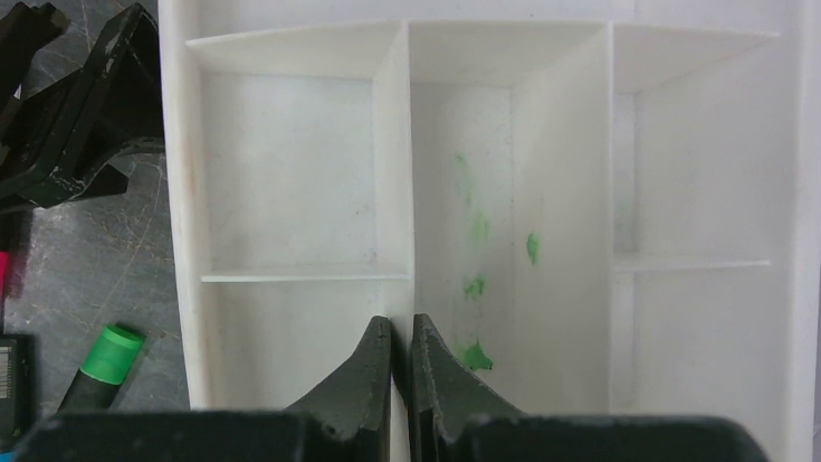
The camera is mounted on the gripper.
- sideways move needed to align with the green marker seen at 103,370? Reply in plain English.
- Relative to the jaws, the side-to-side position of the green marker seen at 103,370 is 19.9 cm to the left.
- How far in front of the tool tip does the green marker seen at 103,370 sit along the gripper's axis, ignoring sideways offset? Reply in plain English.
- Looking down the gripper's axis, the fingertips are behind the green marker seen at 103,370 by 6.5 cm.
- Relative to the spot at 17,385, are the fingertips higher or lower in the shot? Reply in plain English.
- In the shot, the fingertips appear higher than the spot at 17,385.
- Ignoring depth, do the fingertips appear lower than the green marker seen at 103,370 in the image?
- No.
